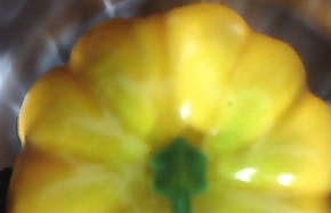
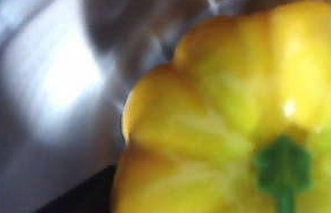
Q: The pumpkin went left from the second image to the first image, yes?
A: yes
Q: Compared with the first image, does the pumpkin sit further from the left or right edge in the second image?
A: left
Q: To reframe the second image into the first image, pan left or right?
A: right
